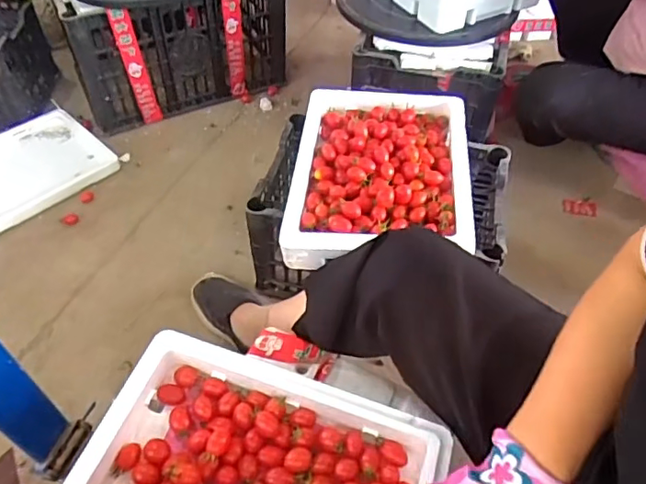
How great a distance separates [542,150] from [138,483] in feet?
3.544

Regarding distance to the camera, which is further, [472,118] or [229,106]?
[229,106]

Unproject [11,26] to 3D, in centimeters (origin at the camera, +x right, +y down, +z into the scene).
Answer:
(-69.7, -48.5, 117.6)

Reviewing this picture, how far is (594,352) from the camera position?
412mm

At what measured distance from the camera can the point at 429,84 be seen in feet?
3.416

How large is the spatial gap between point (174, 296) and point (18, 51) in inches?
28.03

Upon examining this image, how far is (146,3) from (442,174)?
66.3cm

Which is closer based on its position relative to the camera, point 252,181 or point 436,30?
point 436,30

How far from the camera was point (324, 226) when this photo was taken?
755 mm

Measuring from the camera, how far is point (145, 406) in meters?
0.614

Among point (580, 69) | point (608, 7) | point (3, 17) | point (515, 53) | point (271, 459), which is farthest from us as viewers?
point (515, 53)

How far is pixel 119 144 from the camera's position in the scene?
119.2cm

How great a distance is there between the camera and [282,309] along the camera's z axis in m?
0.779

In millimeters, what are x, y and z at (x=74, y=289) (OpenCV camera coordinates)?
(-437, 82, 954)

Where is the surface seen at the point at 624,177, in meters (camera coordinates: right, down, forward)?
(0.633, -0.137, 1.136)

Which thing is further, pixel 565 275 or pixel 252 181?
pixel 252 181

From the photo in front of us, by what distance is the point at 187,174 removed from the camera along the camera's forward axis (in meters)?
1.142

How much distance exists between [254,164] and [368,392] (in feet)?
2.295

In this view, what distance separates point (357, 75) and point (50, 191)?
26.61 inches

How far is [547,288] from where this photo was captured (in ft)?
3.245

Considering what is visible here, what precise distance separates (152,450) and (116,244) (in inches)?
21.95

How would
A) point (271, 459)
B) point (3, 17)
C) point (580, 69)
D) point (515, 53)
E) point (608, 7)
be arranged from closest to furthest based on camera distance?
point (271, 459) < point (580, 69) < point (608, 7) < point (3, 17) < point (515, 53)

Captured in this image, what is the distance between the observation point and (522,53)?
1447mm
